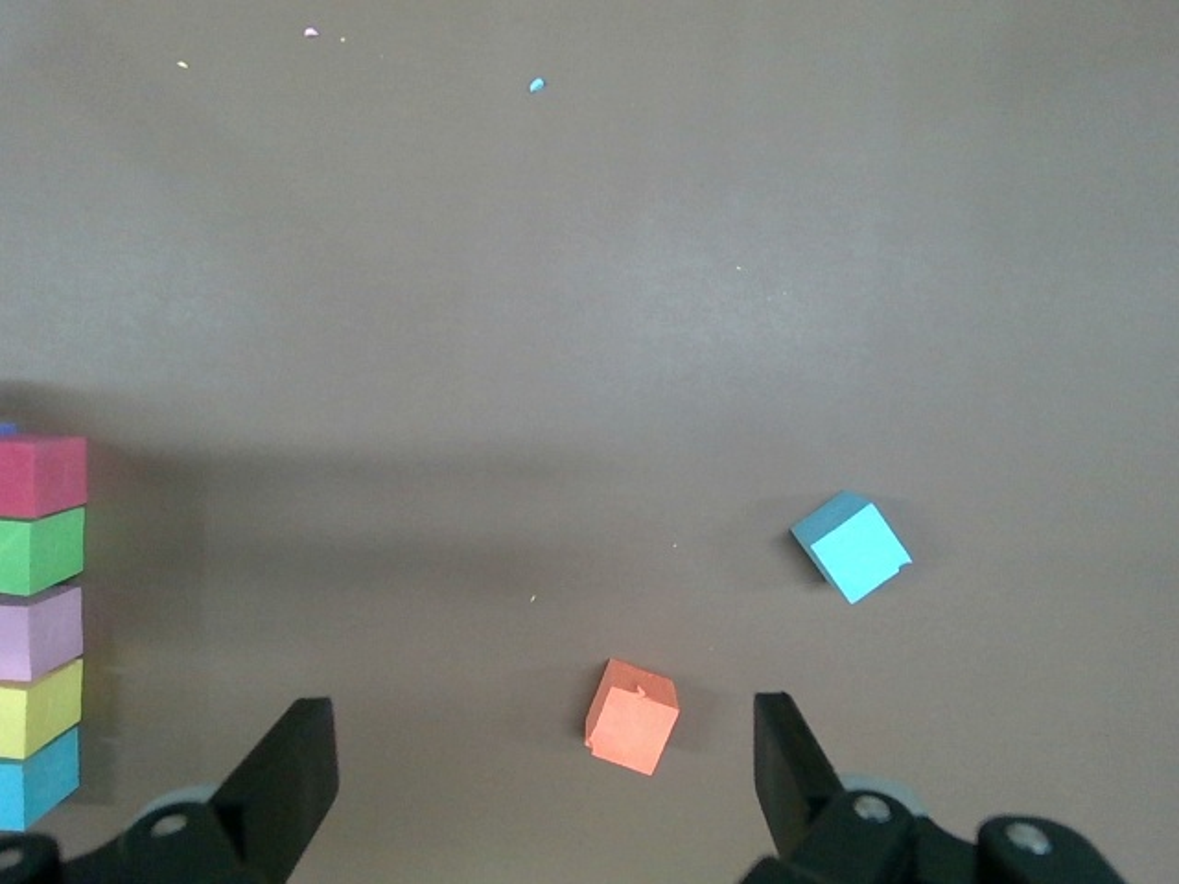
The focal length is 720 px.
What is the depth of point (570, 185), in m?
0.582
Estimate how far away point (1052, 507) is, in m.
0.607
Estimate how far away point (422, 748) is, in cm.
64.0
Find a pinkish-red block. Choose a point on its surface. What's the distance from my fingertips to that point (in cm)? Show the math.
Where the fingertips would meet: at (547, 704), depth ≈ 16.4 cm
Pinkish-red block: at (43, 468), depth ≈ 56.1 cm
Forward = object depth - fingertip depth = 56.1 - 16.4 = 39.7 cm
Right of the fingertips ≈ -42.7 cm
Down from the fingertips ≈ -4.1 cm
Total distance = √(forward² + right² + down²) = √(39.7² + (-42.7)² + (-4.1)²) = 58.4 cm
